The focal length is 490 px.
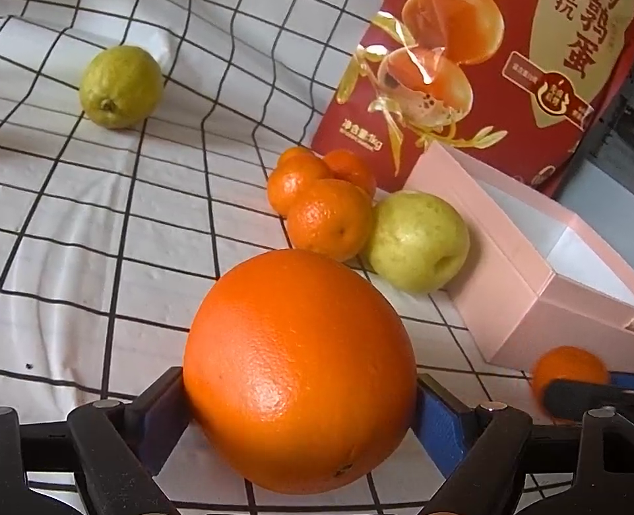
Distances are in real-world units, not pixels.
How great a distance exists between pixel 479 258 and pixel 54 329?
0.816ft

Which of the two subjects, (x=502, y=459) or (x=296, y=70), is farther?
(x=296, y=70)

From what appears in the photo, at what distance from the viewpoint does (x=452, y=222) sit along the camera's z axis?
0.27 m

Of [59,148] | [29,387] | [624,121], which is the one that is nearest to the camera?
[29,387]

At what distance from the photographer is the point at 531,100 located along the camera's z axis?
40.6 cm

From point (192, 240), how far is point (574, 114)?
0.38 m

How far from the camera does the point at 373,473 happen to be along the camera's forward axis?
0.17 meters

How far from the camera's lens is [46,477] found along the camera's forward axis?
0.358ft

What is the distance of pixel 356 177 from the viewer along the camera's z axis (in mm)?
335

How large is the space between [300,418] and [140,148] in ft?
0.84

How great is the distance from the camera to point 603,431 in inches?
3.18

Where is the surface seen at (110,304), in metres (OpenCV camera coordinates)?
(-0.082, 0.018, 0.184)

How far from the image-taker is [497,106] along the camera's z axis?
1.335ft

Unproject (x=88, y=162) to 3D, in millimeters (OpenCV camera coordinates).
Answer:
(-134, -56, 265)

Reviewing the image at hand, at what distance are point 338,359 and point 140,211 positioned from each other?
0.17 metres

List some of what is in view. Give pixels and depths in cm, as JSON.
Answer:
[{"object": "big orange", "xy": [301, 372], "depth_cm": 11.2}]

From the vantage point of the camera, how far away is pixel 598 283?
1.381 feet

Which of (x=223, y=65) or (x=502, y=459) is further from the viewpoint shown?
(x=223, y=65)
